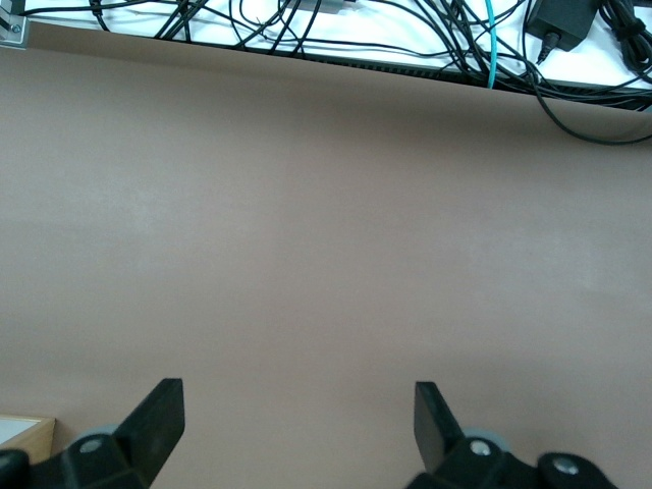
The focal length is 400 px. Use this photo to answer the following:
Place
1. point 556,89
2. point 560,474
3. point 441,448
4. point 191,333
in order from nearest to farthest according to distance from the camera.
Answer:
1. point 560,474
2. point 441,448
3. point 191,333
4. point 556,89

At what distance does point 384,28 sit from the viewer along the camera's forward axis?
587 mm

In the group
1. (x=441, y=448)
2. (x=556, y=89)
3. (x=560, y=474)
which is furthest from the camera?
(x=556, y=89)

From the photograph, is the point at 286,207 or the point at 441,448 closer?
the point at 441,448

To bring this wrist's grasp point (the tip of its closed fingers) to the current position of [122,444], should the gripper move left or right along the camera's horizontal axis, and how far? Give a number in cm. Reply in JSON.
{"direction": "left", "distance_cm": 4.9}

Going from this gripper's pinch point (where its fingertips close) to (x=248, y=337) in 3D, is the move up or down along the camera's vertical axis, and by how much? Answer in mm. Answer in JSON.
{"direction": "down", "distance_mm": 70}

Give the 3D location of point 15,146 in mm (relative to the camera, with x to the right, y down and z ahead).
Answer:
(-445, -142, 556)

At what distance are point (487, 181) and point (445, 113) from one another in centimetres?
12.0

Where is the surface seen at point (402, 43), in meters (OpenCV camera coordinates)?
(0.111, -0.304, 0.587)

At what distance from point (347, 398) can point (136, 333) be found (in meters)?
0.31

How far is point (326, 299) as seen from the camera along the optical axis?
22.23 inches

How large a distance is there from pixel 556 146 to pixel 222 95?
19.91 inches

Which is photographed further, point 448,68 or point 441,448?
point 448,68

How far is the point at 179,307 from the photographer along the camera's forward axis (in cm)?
55.4

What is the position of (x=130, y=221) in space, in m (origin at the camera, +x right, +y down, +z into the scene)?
(-0.281, -0.035, 0.557)

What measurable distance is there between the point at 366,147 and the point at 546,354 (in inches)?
15.89

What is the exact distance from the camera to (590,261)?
1.923 feet

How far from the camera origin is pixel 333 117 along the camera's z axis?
579 millimetres

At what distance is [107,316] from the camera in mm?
548

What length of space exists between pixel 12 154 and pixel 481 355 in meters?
0.73

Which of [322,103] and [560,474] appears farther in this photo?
[322,103]

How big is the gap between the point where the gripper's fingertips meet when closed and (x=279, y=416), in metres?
0.43

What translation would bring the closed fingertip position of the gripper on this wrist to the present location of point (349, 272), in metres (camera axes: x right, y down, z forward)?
(0.041, -0.022, 0.405)

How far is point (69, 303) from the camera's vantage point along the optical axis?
1.795 feet

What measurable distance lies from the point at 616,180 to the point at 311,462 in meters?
0.62

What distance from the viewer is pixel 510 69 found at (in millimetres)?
587

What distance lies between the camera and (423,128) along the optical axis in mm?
585
